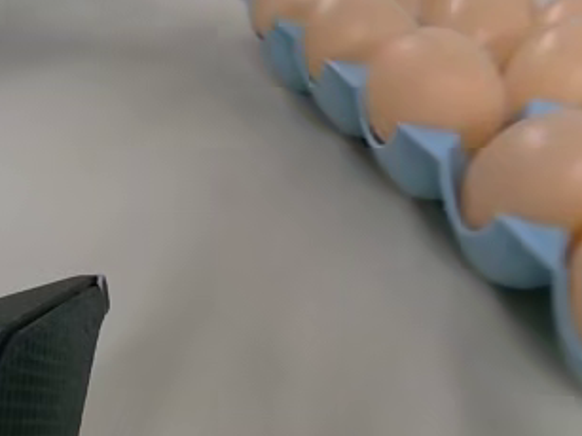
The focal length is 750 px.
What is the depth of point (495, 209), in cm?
19.2
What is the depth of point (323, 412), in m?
0.163
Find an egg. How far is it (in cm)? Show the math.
Pixel: (435, 78)
Edges: (368, 80), (504, 95)
Span in pixels = √((504 − 368)² + (95 − 80)²) = 137 px
Actual span ≈ 4.2 cm
Distance = focal length × actual span / span in pixels = 750 × 4.2 / 137 = 23.0 cm
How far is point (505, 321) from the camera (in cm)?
20.0
